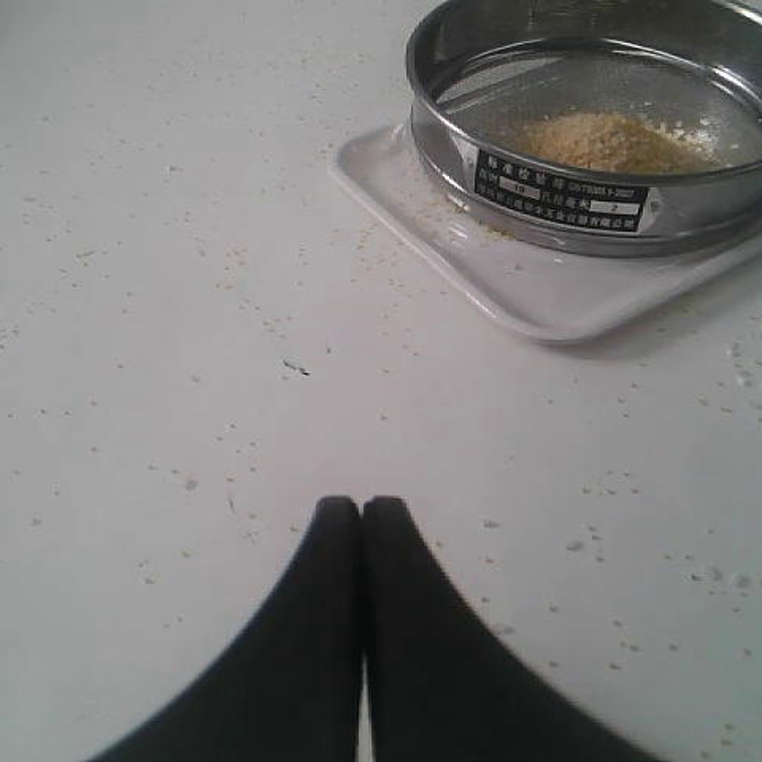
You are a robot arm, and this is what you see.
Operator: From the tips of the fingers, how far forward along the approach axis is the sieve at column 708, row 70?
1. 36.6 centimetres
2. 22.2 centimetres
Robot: 1
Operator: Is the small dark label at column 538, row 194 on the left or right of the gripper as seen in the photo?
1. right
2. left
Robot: 1
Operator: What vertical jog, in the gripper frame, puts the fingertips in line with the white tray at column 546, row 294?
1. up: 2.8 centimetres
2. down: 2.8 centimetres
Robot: 2
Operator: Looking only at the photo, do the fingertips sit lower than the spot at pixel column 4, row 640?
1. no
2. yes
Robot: 1
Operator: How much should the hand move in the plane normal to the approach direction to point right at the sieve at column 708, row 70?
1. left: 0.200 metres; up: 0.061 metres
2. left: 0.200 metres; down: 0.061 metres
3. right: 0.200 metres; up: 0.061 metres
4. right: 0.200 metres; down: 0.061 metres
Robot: 3
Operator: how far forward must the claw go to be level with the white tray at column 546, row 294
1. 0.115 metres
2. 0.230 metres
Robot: 2
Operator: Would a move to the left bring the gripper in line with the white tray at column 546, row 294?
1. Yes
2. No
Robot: 2
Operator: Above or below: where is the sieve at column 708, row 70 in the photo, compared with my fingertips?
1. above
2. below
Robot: 1
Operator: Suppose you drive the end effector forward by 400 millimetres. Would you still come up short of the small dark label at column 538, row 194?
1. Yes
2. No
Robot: 2
